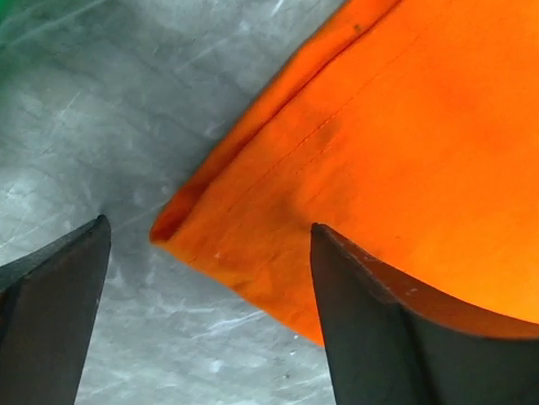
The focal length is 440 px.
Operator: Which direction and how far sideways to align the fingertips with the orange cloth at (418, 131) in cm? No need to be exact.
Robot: 7 centimeters to the right
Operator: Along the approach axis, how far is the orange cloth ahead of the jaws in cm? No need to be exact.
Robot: 2 centimeters
